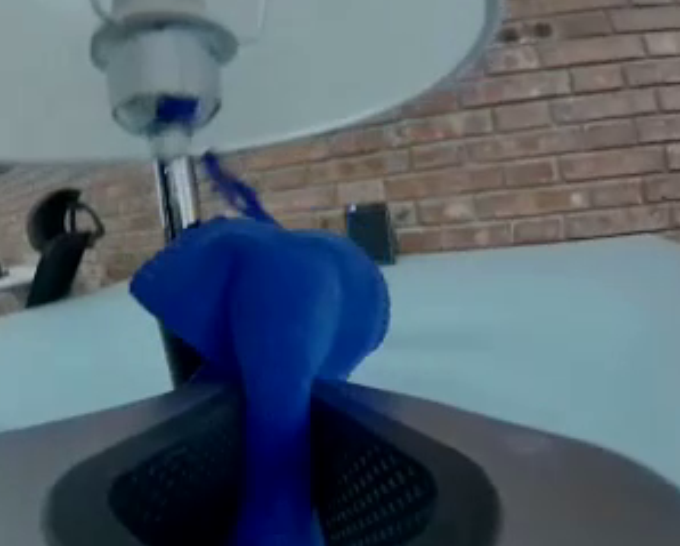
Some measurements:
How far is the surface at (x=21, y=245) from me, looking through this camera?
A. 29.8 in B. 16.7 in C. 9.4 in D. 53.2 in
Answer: D
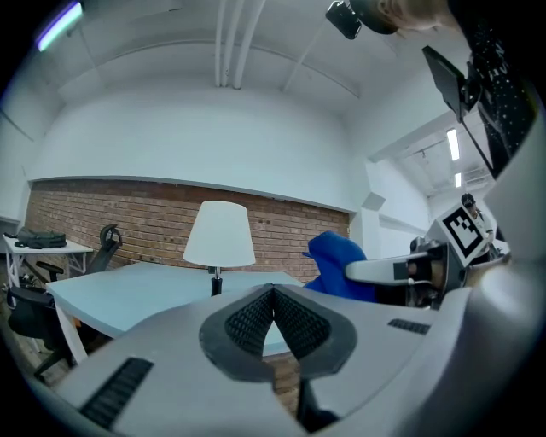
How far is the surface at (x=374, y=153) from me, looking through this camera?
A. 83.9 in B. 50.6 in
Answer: B
